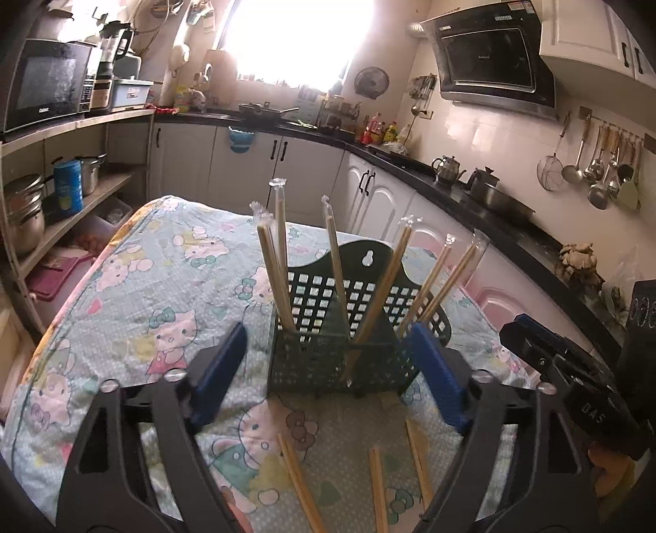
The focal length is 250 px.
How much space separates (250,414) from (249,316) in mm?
141

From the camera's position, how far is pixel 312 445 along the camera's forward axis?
0.660 ft

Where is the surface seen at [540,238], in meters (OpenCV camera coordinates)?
(0.866, -0.096, 0.754)

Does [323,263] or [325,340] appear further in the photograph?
[323,263]

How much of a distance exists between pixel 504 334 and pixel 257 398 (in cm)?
23.7

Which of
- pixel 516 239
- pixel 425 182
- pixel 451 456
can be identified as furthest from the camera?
pixel 425 182

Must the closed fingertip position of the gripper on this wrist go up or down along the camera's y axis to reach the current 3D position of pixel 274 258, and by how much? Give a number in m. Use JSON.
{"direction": "up", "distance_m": 0.037}

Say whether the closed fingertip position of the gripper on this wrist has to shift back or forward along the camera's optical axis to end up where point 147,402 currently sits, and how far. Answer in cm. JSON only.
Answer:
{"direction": "back", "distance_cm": 7.3}

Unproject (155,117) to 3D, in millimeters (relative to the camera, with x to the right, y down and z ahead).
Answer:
(-1034, -863, 1070)

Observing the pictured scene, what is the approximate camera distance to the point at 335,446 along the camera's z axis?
0.673 ft

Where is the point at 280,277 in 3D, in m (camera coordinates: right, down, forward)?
(-0.032, 0.011, 0.169)

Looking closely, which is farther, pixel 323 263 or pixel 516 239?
pixel 516 239

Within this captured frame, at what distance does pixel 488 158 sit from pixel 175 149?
1816mm

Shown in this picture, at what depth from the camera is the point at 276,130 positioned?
136.2 cm

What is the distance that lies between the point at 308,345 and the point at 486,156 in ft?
4.627

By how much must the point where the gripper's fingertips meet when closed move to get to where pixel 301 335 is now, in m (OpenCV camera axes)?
(-0.020, 0.025, 0.068)

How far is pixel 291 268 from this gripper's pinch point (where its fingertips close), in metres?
0.124

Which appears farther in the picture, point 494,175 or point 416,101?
point 416,101

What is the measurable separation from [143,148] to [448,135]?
6.410 feet

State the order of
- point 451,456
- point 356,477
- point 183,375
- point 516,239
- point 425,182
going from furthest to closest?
point 425,182 → point 516,239 → point 451,456 → point 356,477 → point 183,375

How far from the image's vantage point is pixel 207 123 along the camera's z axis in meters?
1.218

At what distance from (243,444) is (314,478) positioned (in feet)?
0.243

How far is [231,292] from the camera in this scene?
0.354 meters

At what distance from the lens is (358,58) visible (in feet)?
5.280

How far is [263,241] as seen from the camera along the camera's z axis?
5.95 inches

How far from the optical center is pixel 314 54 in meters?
1.605

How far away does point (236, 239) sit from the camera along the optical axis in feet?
1.575
